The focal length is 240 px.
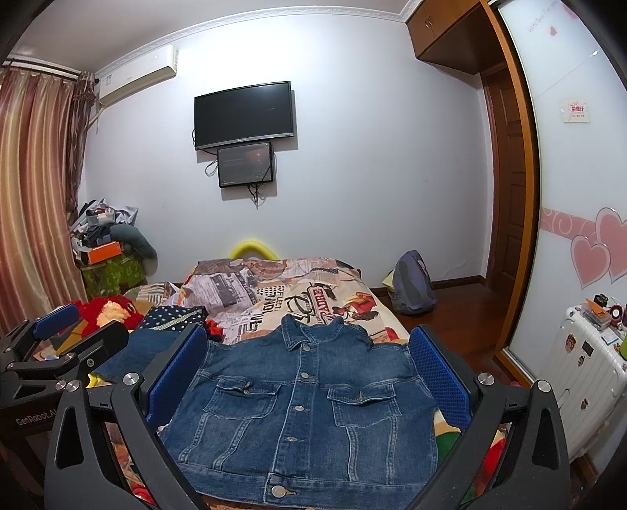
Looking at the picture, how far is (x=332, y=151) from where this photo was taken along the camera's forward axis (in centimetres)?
159.0

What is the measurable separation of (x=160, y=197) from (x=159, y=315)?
1.452 metres

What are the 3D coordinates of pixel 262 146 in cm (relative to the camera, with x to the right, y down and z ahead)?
(-29.3, -76.9, 149.4)

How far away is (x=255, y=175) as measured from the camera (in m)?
1.552

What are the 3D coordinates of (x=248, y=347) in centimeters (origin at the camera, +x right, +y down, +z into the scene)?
(-14.2, 21.6, 55.6)

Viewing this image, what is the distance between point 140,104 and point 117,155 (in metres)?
0.492

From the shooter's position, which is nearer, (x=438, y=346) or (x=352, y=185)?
(x=438, y=346)

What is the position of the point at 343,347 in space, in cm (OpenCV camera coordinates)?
(8.8, 20.7, 54.2)

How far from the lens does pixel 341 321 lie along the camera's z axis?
2.062 feet

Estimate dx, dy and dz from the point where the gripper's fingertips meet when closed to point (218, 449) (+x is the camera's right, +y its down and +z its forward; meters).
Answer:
(-0.121, 0.223, 0.108)

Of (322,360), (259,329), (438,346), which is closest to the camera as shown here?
(438,346)

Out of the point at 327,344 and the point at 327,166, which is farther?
the point at 327,166

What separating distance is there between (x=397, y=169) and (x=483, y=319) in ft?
4.276

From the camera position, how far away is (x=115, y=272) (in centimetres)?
136.1

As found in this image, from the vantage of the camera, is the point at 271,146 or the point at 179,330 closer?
the point at 179,330

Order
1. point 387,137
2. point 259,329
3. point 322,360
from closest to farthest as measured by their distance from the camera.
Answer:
1. point 322,360
2. point 259,329
3. point 387,137

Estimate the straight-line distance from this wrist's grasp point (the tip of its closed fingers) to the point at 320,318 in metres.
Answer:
0.592

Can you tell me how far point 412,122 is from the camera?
1.525 meters

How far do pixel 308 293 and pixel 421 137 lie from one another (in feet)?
5.152

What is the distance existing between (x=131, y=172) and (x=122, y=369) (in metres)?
1.844

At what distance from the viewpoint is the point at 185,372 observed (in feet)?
0.272

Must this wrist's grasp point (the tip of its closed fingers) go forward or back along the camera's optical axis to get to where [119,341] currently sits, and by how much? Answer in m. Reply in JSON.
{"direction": "back", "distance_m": 0.023}

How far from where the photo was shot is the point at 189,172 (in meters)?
1.589

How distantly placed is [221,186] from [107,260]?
3.318ft

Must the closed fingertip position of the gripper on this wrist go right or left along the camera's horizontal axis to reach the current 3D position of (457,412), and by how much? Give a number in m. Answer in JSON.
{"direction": "right", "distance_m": 0.053}

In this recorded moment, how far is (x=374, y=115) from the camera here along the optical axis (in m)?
1.512

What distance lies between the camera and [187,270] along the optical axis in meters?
1.813
